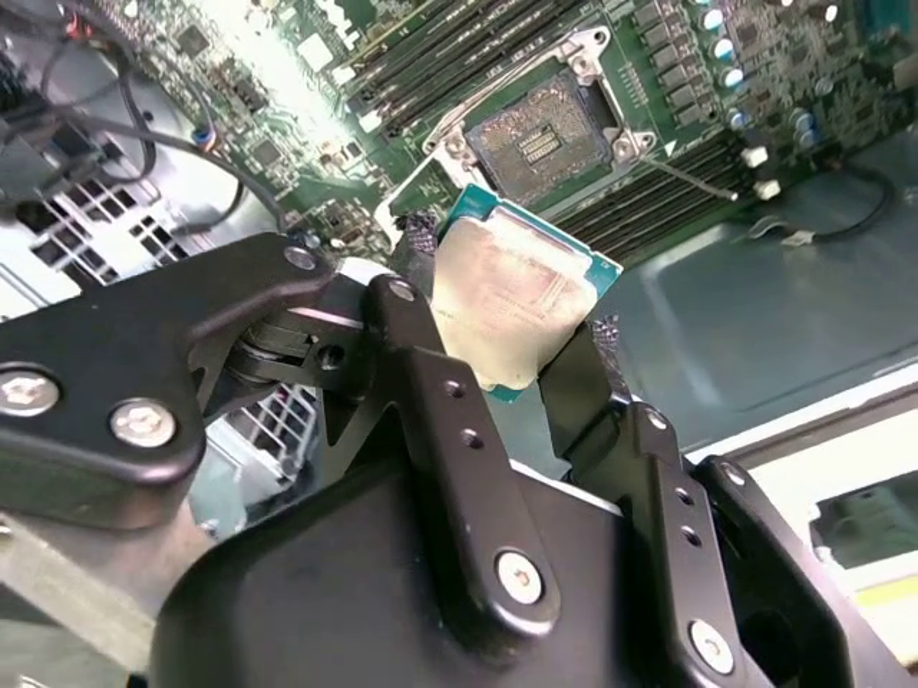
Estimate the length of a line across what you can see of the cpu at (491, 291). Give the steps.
True span ~ 4.2 cm
Endpoints: (433, 257), (570, 337)
Span in the image = sqrt((570 - 433)**2 + (337 - 257)**2) = 159 px
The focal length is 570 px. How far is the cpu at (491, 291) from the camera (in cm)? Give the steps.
Distance from the camera = focal length * true span / span in the image = 570 * 4.2 / 159 = 15.1 cm
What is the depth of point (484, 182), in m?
0.296
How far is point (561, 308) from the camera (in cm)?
14.5
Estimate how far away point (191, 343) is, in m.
0.075
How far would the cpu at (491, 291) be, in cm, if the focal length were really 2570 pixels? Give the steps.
Distance from the camera = focal length * true span / span in the image = 2570 * 4.2 / 159 = 67.9 cm
